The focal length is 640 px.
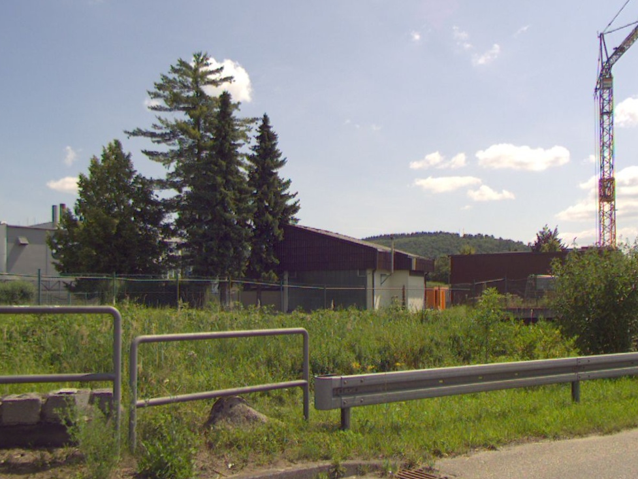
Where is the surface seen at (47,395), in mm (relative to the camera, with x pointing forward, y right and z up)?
(14561, -6322, -3477)

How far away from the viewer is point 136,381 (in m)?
16.5

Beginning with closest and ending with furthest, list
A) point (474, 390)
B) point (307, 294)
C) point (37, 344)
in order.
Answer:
point (474, 390) < point (37, 344) < point (307, 294)

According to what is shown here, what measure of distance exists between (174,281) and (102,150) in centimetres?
1047

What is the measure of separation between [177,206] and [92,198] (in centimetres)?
642

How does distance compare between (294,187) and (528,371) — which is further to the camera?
(294,187)

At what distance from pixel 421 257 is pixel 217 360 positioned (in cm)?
2886

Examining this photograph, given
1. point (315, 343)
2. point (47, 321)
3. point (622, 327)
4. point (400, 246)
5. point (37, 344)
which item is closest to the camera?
point (622, 327)

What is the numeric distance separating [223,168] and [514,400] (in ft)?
119

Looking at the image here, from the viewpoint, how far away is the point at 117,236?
43723 mm

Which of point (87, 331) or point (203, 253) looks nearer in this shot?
point (87, 331)

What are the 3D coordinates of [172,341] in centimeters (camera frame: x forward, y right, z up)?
(1911, -443, -294)

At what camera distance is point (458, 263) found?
54.1m

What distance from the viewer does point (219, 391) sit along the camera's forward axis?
54.8ft

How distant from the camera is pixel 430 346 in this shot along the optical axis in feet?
75.6

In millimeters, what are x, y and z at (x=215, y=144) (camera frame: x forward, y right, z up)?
(42717, -6889, 6056)

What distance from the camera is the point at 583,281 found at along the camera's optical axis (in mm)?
12263

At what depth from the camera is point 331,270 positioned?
42.9m

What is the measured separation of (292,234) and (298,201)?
275 cm

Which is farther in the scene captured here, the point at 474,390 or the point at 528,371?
the point at 474,390

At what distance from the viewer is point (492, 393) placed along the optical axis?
8.41 meters

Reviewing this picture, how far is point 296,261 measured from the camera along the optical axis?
144 ft

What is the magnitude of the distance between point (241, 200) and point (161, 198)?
8192mm
